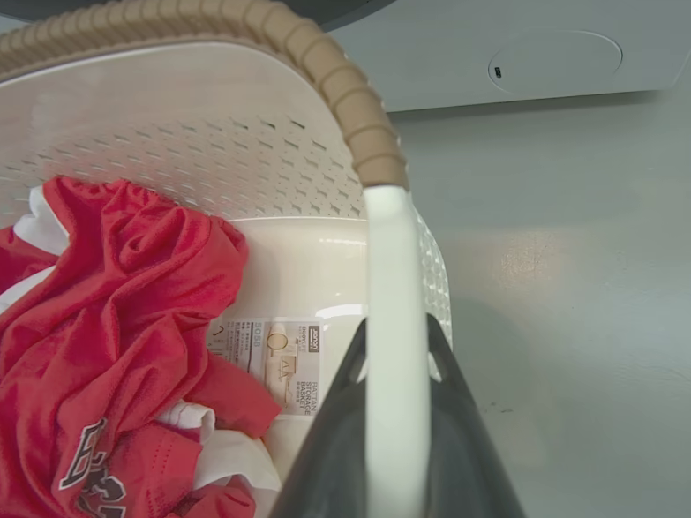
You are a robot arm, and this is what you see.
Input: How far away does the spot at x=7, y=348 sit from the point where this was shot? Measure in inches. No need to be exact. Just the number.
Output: 8
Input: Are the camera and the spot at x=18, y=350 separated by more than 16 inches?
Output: nope
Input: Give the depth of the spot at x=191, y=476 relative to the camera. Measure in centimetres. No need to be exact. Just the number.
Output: 19
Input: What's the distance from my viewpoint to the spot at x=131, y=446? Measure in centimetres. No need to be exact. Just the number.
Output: 19
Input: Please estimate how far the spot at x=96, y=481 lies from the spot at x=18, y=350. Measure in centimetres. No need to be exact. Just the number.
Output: 7
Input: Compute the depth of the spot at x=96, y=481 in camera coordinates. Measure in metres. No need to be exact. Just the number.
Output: 0.18
